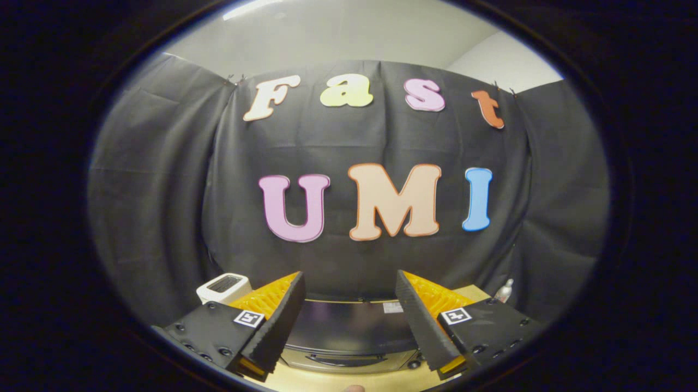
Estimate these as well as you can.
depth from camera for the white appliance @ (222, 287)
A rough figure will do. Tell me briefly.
Roughly 402 mm from the viewpoint.
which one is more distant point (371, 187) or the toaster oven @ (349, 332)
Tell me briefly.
Point (371, 187) is further.
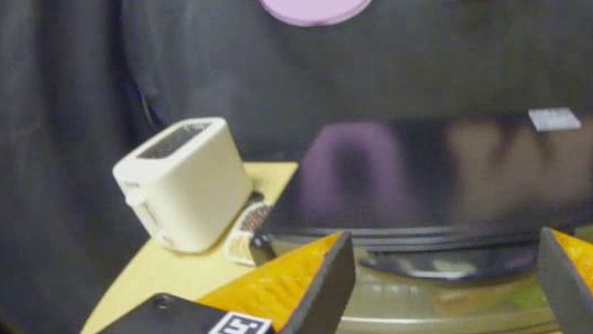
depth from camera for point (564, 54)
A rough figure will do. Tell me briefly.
Roughly 490 mm from the viewpoint.
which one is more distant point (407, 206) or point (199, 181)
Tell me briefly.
Point (199, 181) is further.
